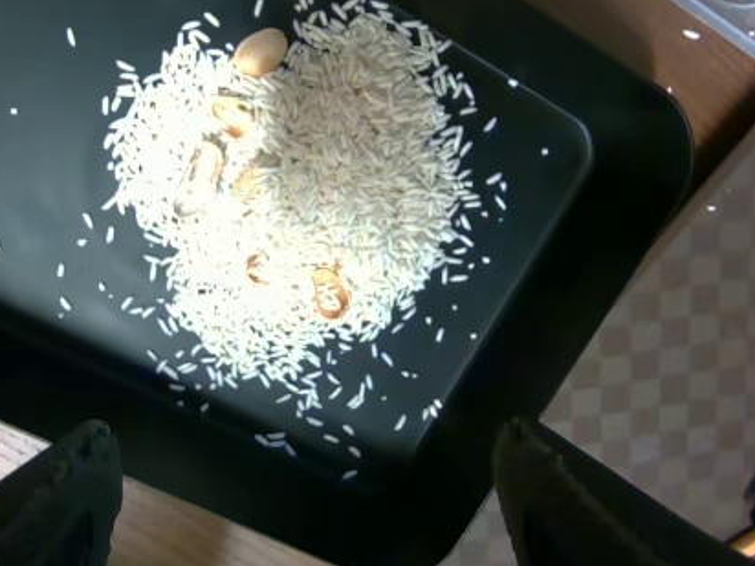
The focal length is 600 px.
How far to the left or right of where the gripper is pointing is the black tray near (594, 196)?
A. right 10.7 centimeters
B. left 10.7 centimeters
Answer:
A
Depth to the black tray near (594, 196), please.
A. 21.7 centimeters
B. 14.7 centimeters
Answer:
A
